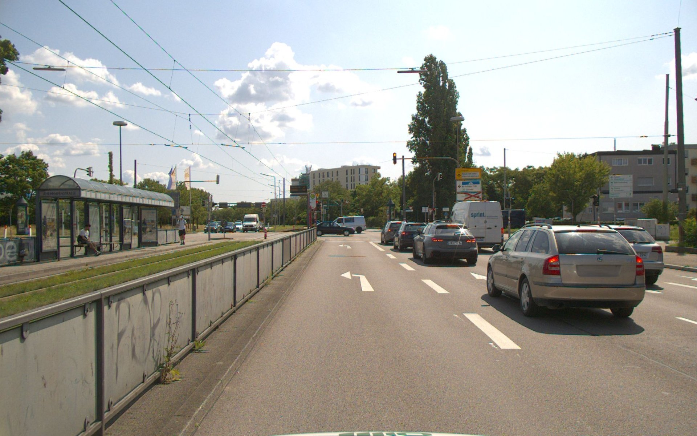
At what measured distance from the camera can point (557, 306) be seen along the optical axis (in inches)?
361

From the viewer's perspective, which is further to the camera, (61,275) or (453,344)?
(61,275)

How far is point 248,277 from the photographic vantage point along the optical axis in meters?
10.3

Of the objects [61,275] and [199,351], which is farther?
[61,275]

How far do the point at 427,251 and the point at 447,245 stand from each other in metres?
0.81

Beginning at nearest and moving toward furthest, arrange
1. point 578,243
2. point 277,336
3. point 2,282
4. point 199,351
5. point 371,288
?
point 199,351
point 277,336
point 578,243
point 371,288
point 2,282

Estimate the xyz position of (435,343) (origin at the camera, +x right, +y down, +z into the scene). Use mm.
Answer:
(1022, 1551, 7387)

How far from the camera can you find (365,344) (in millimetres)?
7307

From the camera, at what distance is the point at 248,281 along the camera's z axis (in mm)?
10330

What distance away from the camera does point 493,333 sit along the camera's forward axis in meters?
7.99

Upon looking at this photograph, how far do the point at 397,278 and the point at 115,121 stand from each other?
56.9 m

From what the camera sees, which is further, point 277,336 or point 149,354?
point 277,336

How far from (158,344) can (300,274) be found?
34.6 feet

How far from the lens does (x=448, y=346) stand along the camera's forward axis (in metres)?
7.24

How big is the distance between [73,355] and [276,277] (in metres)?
11.1

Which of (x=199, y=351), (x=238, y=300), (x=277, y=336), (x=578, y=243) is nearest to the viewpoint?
(x=199, y=351)

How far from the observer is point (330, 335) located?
25.3ft

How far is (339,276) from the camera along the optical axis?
1571cm

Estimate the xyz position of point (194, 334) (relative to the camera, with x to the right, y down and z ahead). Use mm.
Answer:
(-1723, 1237, 6332)

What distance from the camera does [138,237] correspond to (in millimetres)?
32759

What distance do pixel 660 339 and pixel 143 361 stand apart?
255 inches

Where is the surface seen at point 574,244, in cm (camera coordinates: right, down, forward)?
(359, 47, 953)

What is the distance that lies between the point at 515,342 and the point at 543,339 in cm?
56
